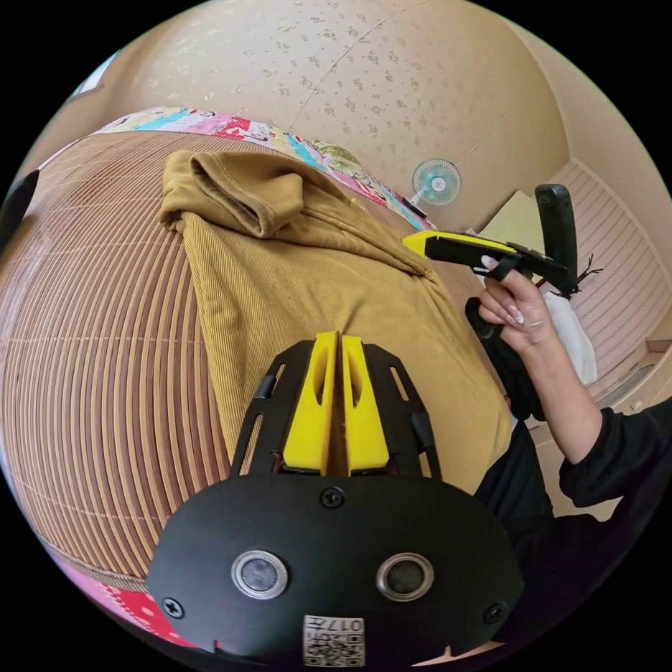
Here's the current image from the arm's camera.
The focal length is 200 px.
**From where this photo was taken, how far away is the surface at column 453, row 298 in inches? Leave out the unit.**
23.6

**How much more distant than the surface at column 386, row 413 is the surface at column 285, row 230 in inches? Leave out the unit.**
6.2

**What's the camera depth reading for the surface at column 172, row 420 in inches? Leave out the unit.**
3.7

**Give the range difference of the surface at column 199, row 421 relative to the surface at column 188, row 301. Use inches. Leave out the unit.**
-1.4

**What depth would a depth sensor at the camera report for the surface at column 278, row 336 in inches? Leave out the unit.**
6.2

